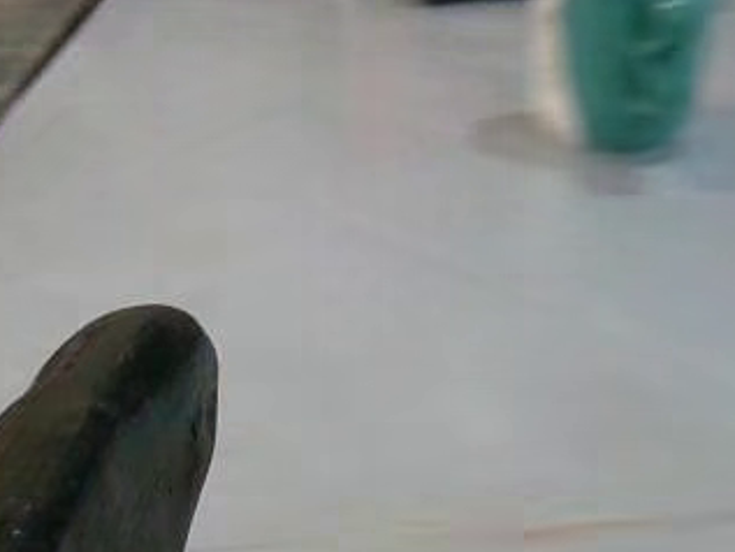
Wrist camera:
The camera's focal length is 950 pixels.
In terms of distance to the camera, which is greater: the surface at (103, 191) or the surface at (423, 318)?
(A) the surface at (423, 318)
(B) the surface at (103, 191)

B

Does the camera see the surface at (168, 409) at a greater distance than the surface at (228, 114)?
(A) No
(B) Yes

A

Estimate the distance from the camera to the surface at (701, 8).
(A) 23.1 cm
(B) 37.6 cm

B

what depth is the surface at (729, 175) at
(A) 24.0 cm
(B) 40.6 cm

B

